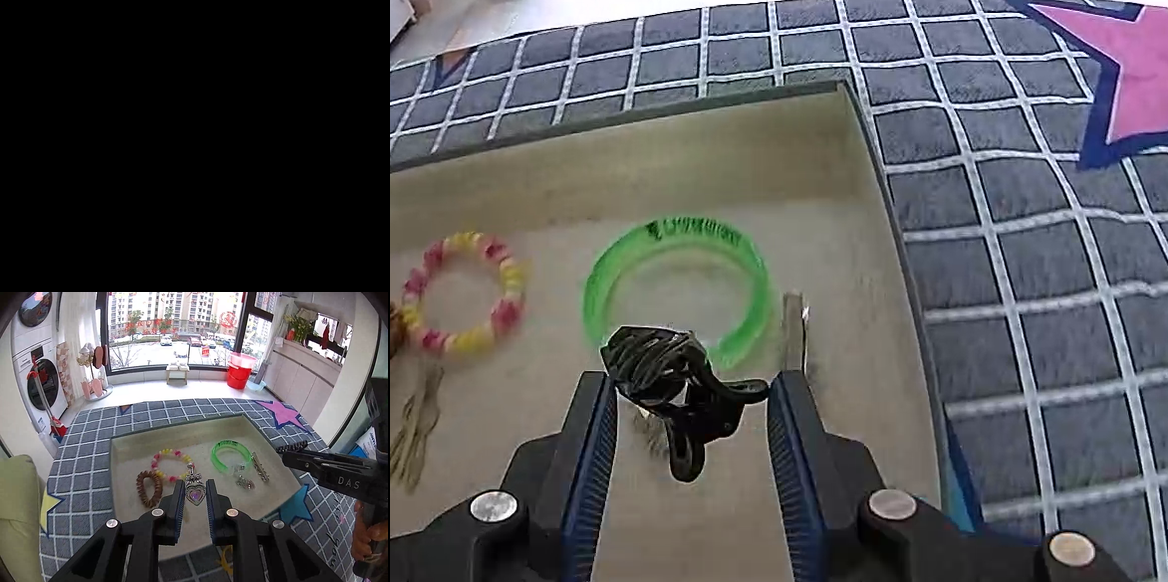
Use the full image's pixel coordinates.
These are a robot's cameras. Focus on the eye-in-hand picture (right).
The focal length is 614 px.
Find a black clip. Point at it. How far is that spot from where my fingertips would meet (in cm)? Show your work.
Where the fingertips would meet: pixel (693, 406), depth ≈ 12.9 cm
Black clip: pixel (676, 380), depth ≈ 12.5 cm
Ahead = object depth - fingertip depth = 12.5 - 12.9 = -0.4 cm
Right of the fingertips ≈ -0.4 cm
Down from the fingertips ≈ -0.7 cm
Distance = sqrt(ahead^2 + right^2 + down^2) = sqrt((-0.4)^2 + (-0.4)^2 + (-0.7)^2) = 0.9 cm
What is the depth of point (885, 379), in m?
0.21
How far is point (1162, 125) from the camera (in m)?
0.25
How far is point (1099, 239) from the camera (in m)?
0.22
